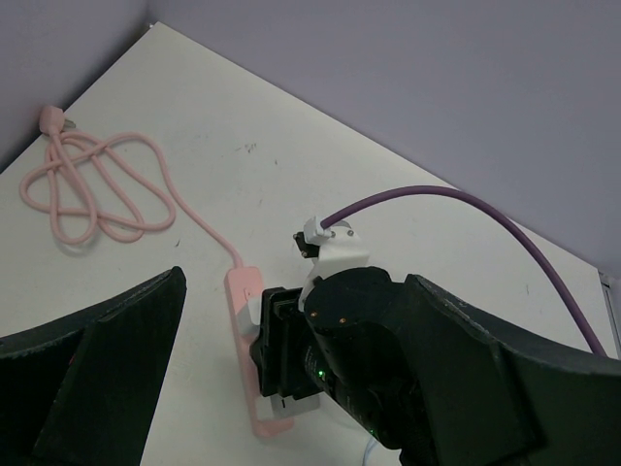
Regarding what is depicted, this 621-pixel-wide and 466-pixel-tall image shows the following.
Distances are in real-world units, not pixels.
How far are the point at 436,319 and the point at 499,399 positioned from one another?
0.04 meters

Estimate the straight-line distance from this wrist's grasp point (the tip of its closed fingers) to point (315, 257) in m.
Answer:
0.17

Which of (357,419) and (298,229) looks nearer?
(357,419)

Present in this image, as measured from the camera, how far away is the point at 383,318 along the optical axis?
20.5cm

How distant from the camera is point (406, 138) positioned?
0.74m

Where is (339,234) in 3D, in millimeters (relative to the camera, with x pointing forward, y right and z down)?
(326, 26, -1)

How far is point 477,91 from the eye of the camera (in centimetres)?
63.1

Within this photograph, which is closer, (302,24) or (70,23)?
(70,23)

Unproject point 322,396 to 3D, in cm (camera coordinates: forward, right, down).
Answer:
(48.8, 1.7, 20.7)

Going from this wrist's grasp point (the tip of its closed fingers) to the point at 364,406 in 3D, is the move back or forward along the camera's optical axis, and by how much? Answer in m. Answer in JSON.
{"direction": "forward", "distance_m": 0.093}

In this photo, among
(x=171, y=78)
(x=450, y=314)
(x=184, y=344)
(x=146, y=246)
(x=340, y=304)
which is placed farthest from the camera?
(x=171, y=78)

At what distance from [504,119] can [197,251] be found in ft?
1.84

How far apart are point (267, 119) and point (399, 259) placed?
337 mm

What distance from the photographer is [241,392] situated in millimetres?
451

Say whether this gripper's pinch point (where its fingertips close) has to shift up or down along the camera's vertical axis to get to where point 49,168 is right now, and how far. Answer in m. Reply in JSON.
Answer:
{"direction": "up", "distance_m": 0.102}

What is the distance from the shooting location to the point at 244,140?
2.072 ft

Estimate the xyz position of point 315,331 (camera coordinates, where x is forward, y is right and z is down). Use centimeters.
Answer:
(22.5, 0.4, 5.7)

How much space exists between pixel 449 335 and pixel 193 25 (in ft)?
2.40

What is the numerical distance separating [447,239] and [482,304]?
0.13 meters

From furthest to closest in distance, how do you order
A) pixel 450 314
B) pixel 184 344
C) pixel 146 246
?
pixel 146 246, pixel 184 344, pixel 450 314

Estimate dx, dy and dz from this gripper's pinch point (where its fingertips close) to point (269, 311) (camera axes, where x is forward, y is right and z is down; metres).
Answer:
(0.172, -0.028, 0.046)

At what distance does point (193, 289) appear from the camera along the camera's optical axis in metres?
0.48

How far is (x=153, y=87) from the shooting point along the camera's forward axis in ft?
1.99

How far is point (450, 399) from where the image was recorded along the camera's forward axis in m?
0.10

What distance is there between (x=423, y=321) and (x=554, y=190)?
782 millimetres

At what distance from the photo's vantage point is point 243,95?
2.222ft

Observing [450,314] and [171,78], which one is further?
[171,78]
